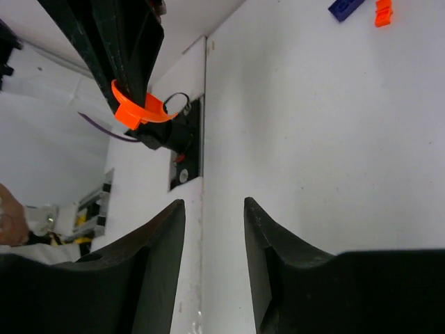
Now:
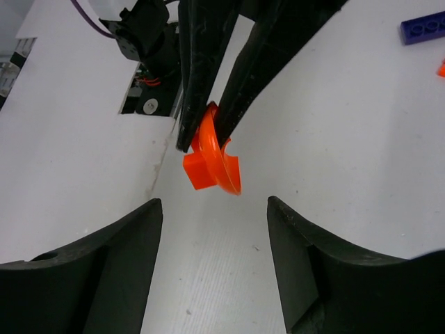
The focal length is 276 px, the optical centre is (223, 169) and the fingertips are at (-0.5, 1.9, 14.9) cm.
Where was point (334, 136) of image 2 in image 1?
[315, 126]
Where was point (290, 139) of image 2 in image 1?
[283, 148]
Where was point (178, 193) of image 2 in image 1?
[219, 235]
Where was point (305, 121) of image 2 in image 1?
[289, 126]
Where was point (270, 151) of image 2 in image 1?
[272, 166]
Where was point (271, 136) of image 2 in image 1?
[268, 153]
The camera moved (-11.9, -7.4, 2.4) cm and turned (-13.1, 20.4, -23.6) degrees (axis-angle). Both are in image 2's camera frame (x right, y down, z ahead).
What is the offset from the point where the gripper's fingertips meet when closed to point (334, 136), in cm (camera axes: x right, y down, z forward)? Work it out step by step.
Same point in image 1: (315, 126)
Lens distortion: small
With the camera's turn undone = (315, 126) rotated by (13.1, -20.4, 23.6) degrees = (240, 85)
Disparity in x = 240 - 334 = -94 px
Pixels from centre = 240 - 223 = 17 px
Depth = (focal length · move right - pixels from centre · move ahead) / disparity = (276 · (-11.9) - 17 · 2.4) / (-94) = (-3284.4 - 40.8) / (-94) = -3325.2 / (-94) = 35.4 cm
Right of the camera = (x - centre x) · depth / focal length = (334 - 223) · 35.4 / 276 = 14.2 cm
Down from the camera = (y - centre y) · depth / focal length = (136 - 169) · 35.4 / 276 = -4.2 cm
Offset = (right, down, depth) - fingertips = (14.2, -4.2, 35.4) - (-0.5, 1.9, 14.9) = (14.7, -6.1, 20.5) cm
Would closing now pinch that exact spot? no
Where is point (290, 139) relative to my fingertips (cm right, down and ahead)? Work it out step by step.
Same point in image 1: (283, 148)
Lens distortion: small
With the camera's turn undone = (283, 148) rotated by (13.1, -20.4, 23.6) degrees = (203, 91)
Disparity in x = 203 - 290 = -87 px
Pixels from centre = 203 - 223 = -20 px
Depth = (focal length · move right - pixels from centre · move ahead) / disparity = (276 · (-11.9) - (-20) · 2.4) / (-87) = (-3284.4 - (-48)) / (-87) = -3236.4 / (-87) = 37.2 cm
Right of the camera = (x - centre x) · depth / focal length = (290 - 223) · 37.2 / 276 = 9.0 cm
Down from the camera = (y - centre y) · depth / focal length = (139 - 169) · 37.2 / 276 = -4.0 cm
Offset = (right, down, depth) - fingertips = (9.0, -4.0, 37.2) - (-0.5, 1.9, 14.9) = (9.5, -5.9, 22.3) cm
Would closing now pinch that exact spot? no
